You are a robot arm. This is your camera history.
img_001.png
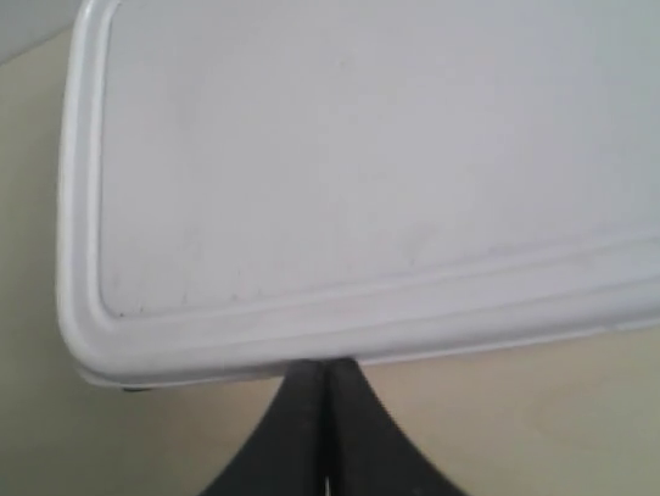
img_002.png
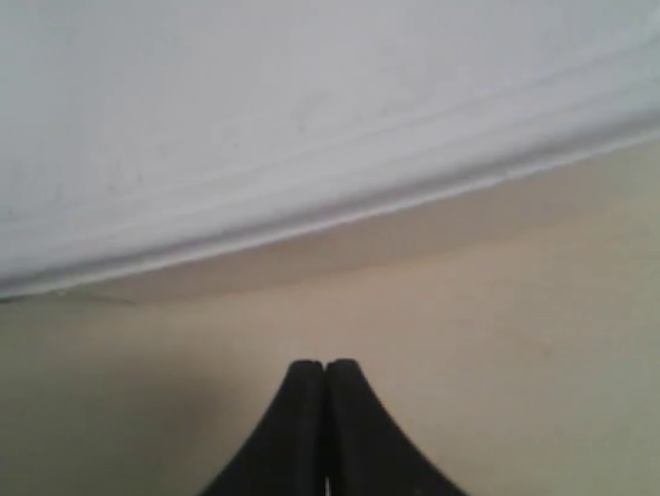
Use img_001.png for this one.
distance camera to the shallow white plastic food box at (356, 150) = 0.142m.
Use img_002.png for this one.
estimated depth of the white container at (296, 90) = 0.127m.
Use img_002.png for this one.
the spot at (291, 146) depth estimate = 0.124m.
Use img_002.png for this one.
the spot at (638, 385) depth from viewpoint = 0.147m.
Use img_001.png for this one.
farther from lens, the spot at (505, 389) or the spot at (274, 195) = The spot at (505, 389).
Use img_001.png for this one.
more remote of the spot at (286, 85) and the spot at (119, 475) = The spot at (119, 475).
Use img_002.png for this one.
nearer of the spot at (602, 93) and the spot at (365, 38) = The spot at (602, 93).
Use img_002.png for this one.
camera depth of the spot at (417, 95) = 0.116m.
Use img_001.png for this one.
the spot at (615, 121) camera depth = 0.129m.
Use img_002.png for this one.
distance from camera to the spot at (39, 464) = 0.210m.
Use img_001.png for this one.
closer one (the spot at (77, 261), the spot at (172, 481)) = The spot at (77, 261).
